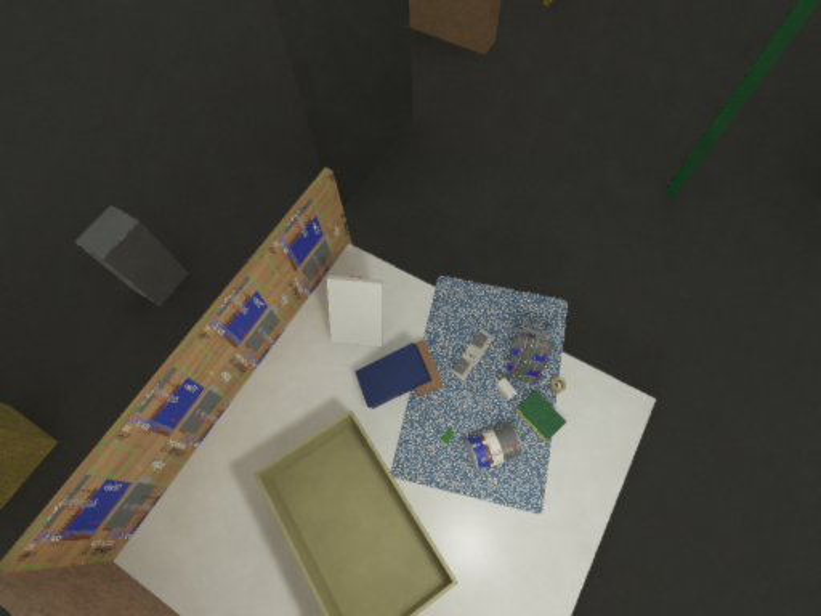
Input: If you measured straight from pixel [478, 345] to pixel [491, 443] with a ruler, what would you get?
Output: 9.8 inches
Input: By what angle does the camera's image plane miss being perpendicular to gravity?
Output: 24°
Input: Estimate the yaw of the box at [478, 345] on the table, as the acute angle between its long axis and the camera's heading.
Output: 40°
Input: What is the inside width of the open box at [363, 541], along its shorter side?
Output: 8.7 inches
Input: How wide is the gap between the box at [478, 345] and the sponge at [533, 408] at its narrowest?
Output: 5.3 inches
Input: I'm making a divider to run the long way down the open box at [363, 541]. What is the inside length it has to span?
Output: 14.8 inches
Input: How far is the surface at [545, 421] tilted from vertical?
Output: 89°
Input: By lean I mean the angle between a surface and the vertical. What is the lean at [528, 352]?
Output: 17°
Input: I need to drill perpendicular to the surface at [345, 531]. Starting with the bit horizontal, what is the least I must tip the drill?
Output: 90°
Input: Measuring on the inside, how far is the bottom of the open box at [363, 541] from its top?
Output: 4.1 inches
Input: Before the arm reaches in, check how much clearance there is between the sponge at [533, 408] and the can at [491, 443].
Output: 1.6 inches
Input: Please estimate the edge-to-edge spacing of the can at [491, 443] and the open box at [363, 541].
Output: 6.2 inches
